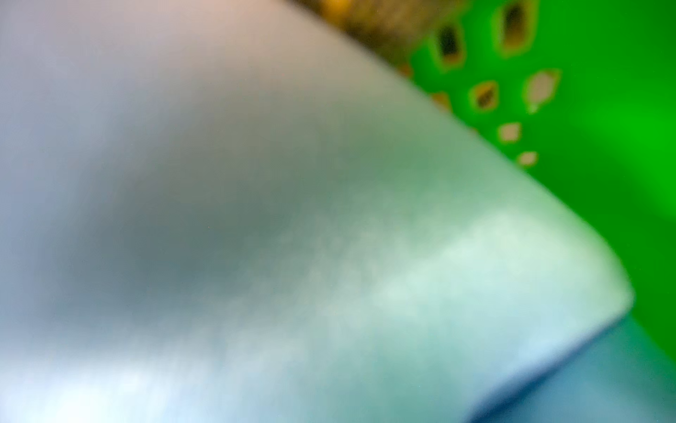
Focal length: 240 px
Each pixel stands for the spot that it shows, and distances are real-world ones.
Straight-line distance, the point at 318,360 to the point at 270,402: 12mm.
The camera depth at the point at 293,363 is 52mm.
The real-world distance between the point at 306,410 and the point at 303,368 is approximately 8mm.
